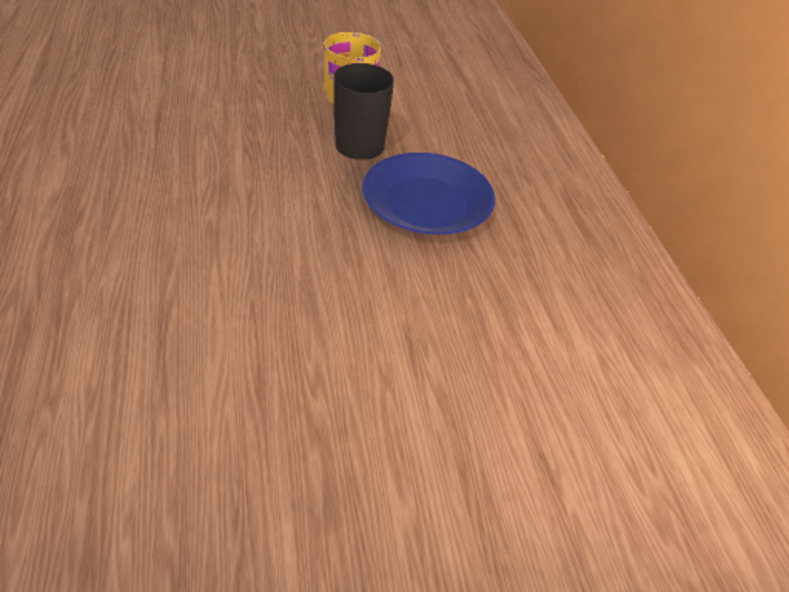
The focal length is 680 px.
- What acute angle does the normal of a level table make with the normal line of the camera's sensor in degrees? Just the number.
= 44
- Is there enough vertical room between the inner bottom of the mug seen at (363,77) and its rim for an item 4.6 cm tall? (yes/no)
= Yes.
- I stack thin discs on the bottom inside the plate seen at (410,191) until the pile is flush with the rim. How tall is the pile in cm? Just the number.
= 1.6
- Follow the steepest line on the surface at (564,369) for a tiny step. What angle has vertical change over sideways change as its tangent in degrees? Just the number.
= 0
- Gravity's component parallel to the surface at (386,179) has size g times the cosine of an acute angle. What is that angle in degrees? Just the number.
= 59
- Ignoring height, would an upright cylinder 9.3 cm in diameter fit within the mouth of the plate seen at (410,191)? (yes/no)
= Yes.
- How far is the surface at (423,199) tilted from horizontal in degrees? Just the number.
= 0
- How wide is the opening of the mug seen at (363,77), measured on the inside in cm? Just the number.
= 7.0
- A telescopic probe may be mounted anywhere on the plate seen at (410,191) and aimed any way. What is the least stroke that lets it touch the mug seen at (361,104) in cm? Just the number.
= 2.8
